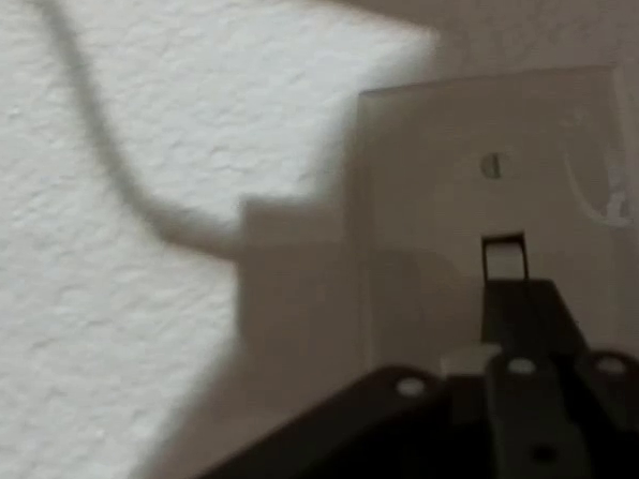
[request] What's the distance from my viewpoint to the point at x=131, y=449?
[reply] About 18.9 cm
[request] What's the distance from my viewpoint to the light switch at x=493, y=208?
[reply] About 18.8 cm
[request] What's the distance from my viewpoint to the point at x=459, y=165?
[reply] About 19.5 cm
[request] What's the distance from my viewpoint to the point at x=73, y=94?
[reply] About 23.4 cm
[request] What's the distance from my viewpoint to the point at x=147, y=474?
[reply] About 18.5 cm
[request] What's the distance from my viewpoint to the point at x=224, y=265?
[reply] About 20.2 cm
